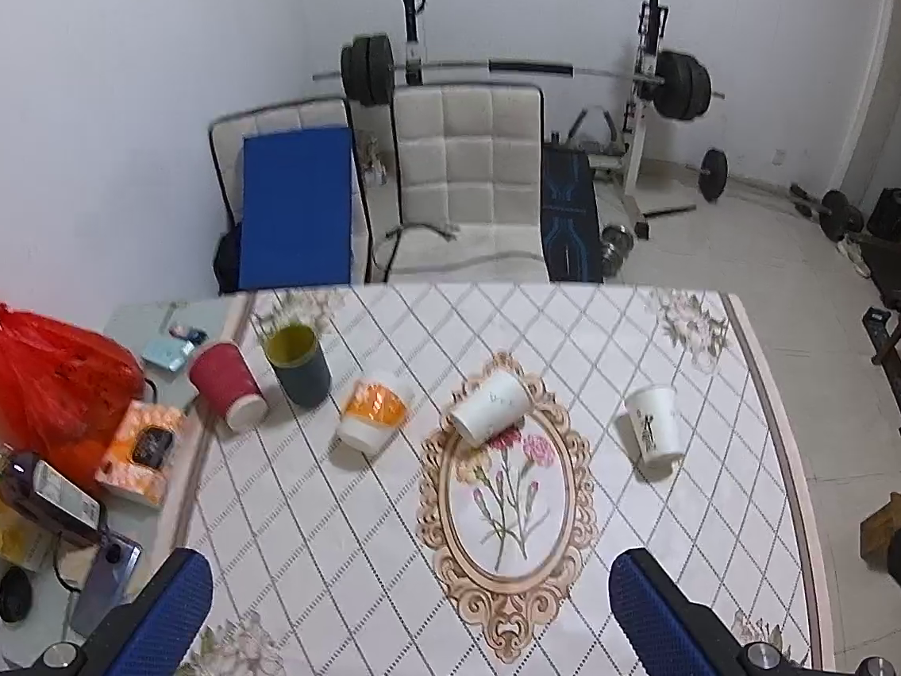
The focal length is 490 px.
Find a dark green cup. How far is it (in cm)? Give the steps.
Pixel: (295, 354)
Opposite edges: (283, 327), (319, 403)
Size in the image = sqrt((319 - 283)^2 + (403 - 327)^2) = 84 px
Real size: about 11.4 cm
Distance = focal length * real size / size in the image = 490 * 11.4 / 84 = 66.5 cm
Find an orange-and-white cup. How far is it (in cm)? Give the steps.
Pixel: (375, 408)
Opposite edges: (356, 448), (395, 373)
Size in the image = sqrt((395 - 356)^2 + (448 - 373)^2) = 85 px
Real size: about 10.4 cm
Distance = focal length * real size / size in the image = 490 * 10.4 / 85 = 60.0 cm
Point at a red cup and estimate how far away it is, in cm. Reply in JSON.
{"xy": [221, 376], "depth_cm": 62.2}
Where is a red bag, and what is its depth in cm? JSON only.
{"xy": [62, 387], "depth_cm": 55.6}
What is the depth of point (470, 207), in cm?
129.1
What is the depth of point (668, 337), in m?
0.68
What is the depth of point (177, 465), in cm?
62.4
